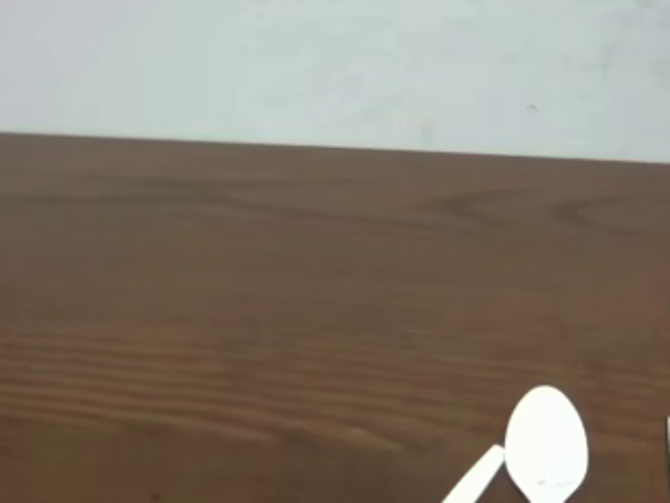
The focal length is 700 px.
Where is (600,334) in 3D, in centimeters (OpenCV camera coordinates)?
(15.2, 4.7, 38.0)

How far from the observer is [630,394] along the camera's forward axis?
1.102ft

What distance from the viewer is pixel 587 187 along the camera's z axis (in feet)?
1.778

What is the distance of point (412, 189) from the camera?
1.825 ft

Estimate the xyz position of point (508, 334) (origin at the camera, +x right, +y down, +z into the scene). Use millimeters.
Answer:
(100, 48, 389)

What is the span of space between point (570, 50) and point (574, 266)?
0.194 metres

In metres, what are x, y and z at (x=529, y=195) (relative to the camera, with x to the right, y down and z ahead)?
(0.153, -0.044, 0.533)

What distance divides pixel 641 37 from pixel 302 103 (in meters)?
0.281

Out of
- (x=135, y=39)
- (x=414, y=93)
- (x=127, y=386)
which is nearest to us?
(x=127, y=386)

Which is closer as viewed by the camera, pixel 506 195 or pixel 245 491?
pixel 245 491

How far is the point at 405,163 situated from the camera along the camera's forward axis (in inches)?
23.52

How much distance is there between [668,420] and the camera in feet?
1.044

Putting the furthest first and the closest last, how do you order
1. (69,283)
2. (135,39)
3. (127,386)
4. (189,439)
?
1. (135,39)
2. (69,283)
3. (127,386)
4. (189,439)

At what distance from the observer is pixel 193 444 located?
33.7 cm

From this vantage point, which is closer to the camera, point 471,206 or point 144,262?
point 144,262

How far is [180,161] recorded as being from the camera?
631mm

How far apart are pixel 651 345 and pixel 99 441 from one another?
0.292 m

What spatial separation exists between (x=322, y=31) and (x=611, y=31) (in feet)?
0.748

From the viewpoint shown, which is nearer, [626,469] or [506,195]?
[626,469]

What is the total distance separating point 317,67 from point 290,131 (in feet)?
0.212

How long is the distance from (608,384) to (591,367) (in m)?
0.016

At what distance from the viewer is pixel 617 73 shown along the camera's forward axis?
0.536 metres

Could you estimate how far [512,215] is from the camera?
51.1 cm
